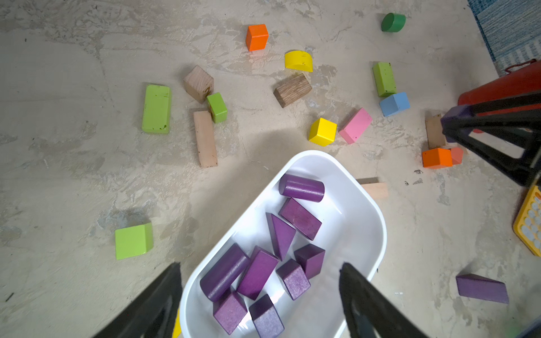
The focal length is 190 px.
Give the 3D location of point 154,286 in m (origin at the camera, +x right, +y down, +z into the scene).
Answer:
(-0.043, 0.047, 0.077)

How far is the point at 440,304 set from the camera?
311mm

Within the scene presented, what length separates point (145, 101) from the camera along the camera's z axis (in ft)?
0.816

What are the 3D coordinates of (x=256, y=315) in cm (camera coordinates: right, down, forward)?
(-0.6, 16.7, 22.2)

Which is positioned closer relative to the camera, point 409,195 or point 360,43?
point 409,195

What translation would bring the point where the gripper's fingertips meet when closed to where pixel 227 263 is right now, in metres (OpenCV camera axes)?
(-0.040, 0.060, 0.129)

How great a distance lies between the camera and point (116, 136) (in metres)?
0.246

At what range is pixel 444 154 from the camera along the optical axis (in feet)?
1.091

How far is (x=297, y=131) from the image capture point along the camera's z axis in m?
0.307

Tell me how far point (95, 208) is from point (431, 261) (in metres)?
0.509

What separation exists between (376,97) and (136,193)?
0.424 m

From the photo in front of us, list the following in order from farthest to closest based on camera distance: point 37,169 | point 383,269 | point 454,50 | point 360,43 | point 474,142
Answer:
point 454,50 > point 360,43 > point 383,269 > point 37,169 > point 474,142

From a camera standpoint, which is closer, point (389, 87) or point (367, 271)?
point (367, 271)

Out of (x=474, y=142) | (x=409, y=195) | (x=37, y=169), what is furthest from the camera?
(x=409, y=195)

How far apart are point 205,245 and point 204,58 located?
258 mm

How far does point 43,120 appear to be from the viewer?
23.1cm

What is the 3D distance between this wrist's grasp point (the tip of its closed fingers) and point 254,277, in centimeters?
16.6

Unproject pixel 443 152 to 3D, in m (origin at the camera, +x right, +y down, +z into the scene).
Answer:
(0.322, -0.018, 0.332)

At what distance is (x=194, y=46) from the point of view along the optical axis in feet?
0.960

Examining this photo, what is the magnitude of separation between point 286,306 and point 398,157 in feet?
0.992

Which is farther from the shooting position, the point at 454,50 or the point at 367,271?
the point at 454,50

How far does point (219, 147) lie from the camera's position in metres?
0.274

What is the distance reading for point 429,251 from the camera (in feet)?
1.063

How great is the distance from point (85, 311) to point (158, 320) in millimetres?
223

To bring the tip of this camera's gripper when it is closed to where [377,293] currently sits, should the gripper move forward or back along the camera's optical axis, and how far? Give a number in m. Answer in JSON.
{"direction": "back", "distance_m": 0.024}

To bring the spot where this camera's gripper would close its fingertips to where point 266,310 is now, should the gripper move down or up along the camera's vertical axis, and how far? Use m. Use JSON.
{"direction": "down", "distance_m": 0.110}

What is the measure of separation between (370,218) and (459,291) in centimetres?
24.5
